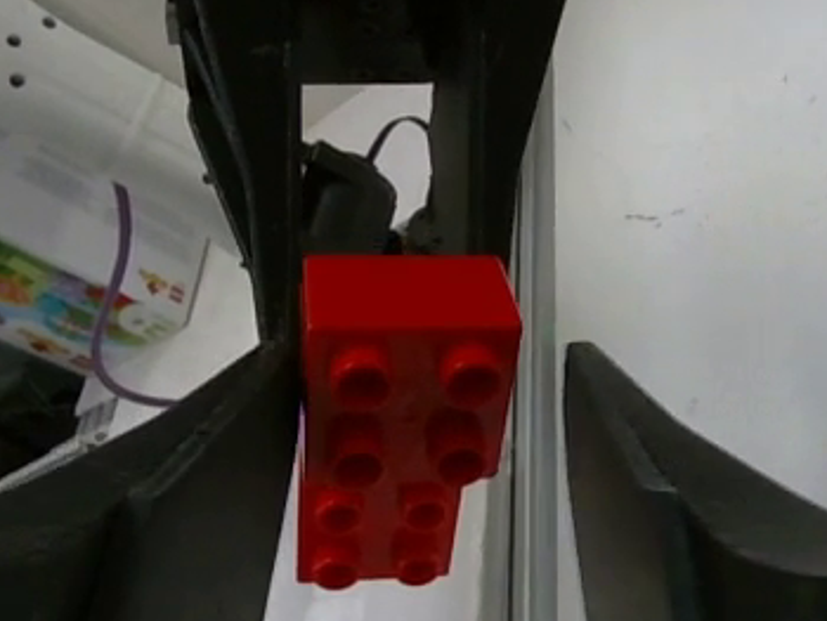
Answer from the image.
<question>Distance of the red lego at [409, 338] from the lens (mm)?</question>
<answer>134 millimeters</answer>
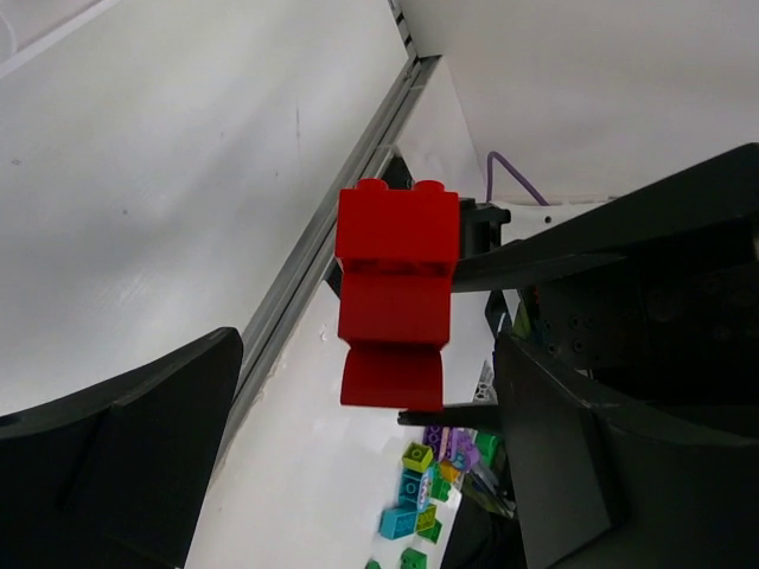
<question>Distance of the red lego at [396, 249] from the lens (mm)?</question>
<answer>123 millimeters</answer>
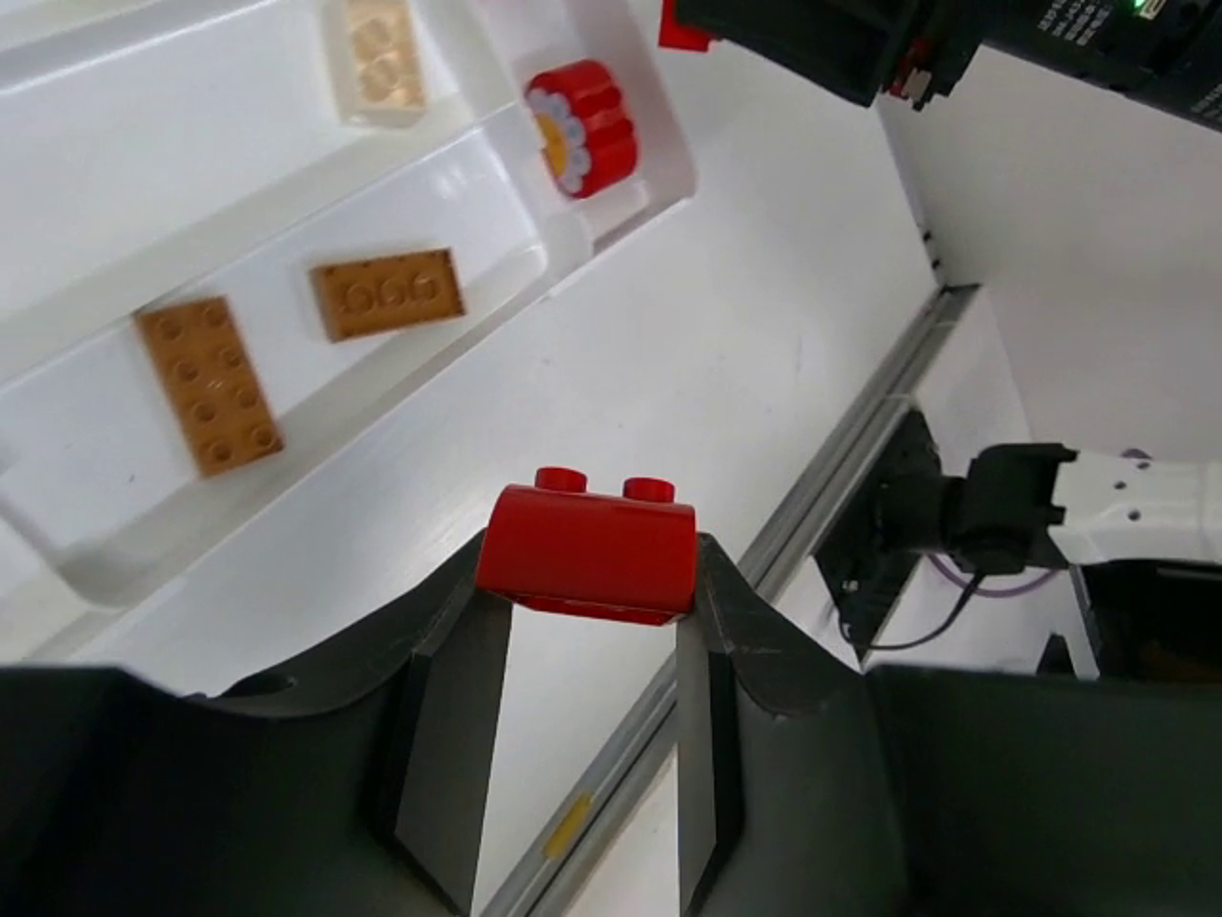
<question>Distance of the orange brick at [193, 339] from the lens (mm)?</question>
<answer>280 millimeters</answer>
